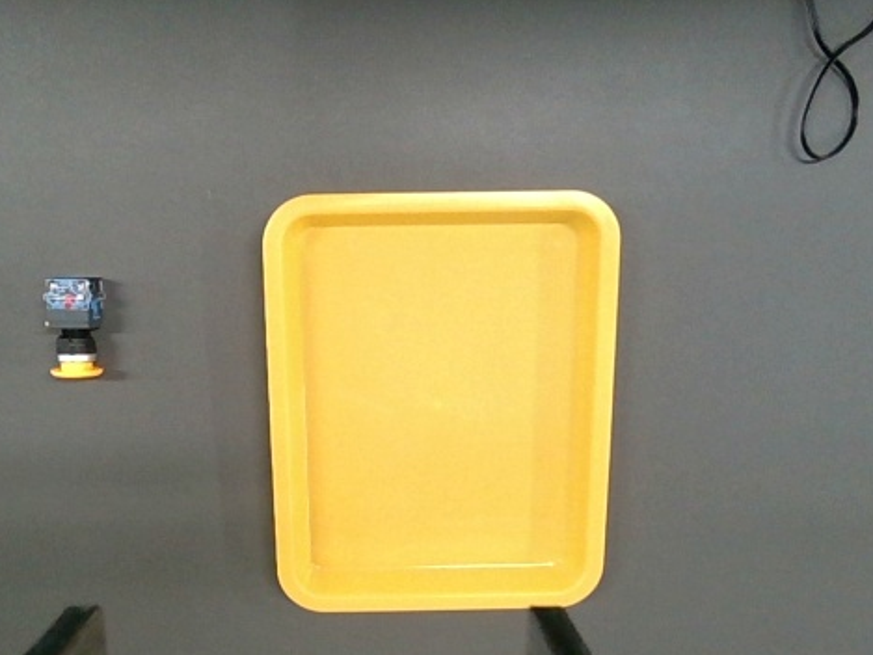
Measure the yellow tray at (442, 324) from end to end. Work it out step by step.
Physical size ≈ 33.4 cm
Endpoints: (440, 195), (446, 608)
Size in the image = √((446 − 440)² + (608 − 195)²) = 413 px
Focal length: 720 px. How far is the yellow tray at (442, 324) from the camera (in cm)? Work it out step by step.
Distance = focal length × physical size ÷ size in the image = 720 × 33.4 ÷ 413 = 58.2 cm
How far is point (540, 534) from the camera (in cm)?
60.9
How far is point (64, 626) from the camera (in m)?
0.140
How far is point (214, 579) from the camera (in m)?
0.622
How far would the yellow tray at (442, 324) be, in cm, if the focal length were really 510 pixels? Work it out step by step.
Distance = focal length × physical size ÷ size in the image = 510 × 33.4 ÷ 413 = 41.2 cm
